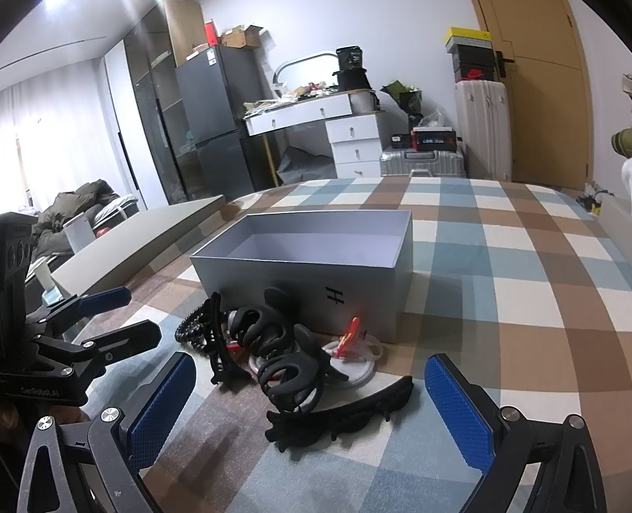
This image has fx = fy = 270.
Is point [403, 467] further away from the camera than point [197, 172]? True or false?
False
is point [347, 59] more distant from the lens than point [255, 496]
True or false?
True
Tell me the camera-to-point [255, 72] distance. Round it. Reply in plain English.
Looking through the camera, point [255, 72] is about 78 in away.
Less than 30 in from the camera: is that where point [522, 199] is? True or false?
True
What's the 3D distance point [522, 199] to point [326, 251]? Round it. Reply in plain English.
The segment joining point [522, 199] and point [326, 251] has a length of 15 in.
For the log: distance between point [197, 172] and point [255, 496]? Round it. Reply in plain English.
The segment joining point [197, 172] and point [255, 496] has a length of 107 in.
